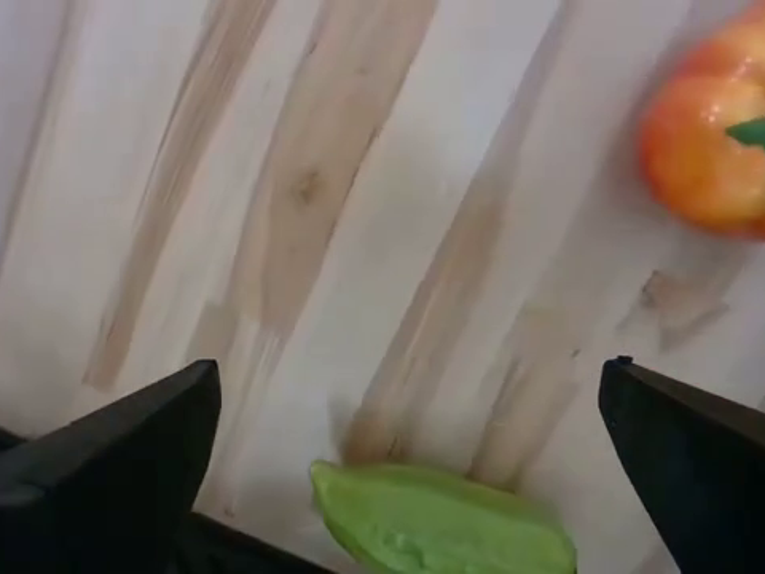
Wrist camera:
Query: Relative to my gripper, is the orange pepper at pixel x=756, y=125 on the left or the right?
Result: Right, I think.
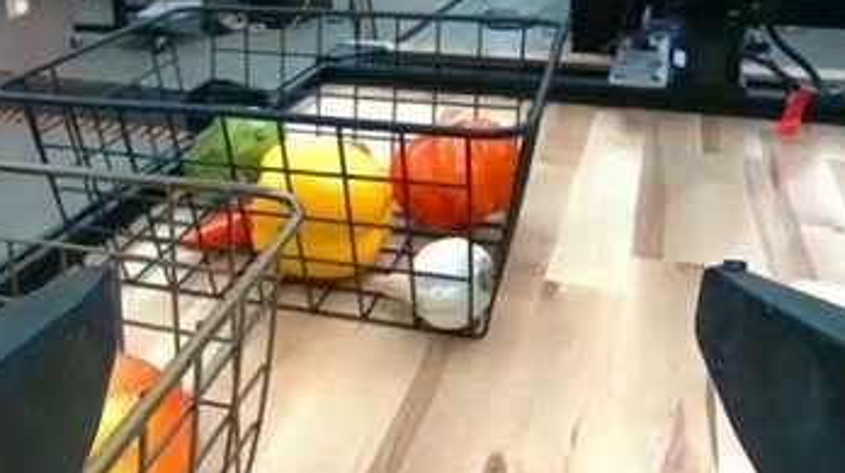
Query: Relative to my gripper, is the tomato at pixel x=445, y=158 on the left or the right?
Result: Right, I think.
